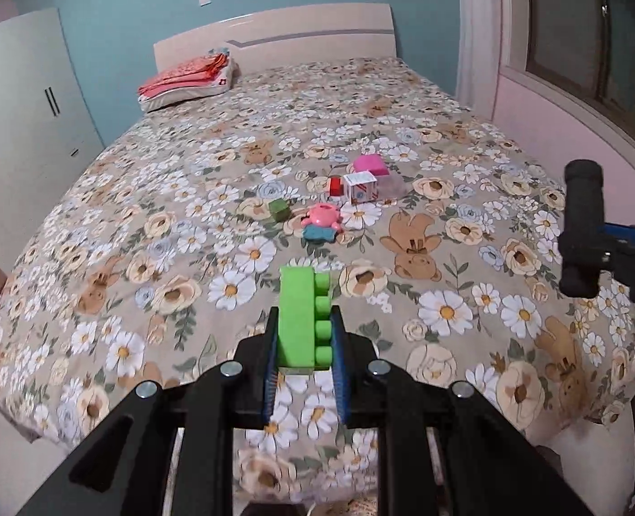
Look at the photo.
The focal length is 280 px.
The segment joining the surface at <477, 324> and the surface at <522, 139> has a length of 166.3 cm.
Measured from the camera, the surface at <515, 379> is 26.4 cm away.
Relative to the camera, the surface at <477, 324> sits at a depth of 32.5 cm.
